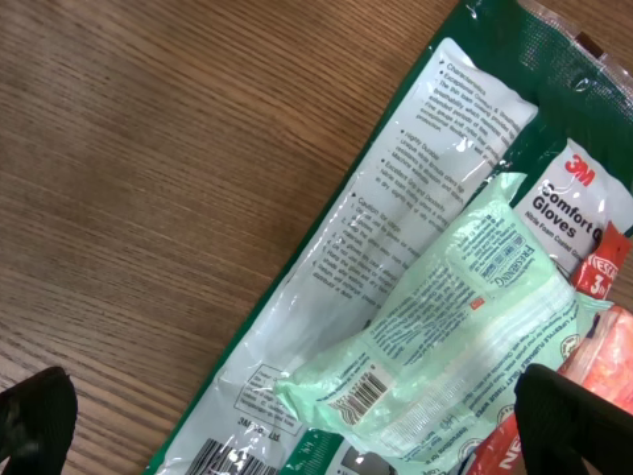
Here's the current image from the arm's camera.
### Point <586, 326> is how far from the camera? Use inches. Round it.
Around 7 in.

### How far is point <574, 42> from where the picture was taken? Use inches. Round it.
Around 8 in.

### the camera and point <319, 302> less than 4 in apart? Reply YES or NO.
NO

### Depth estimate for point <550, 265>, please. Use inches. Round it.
About 7 in from the camera.

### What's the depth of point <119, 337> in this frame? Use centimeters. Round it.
Around 18 cm.

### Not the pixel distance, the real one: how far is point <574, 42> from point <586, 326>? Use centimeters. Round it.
About 13 cm apart.

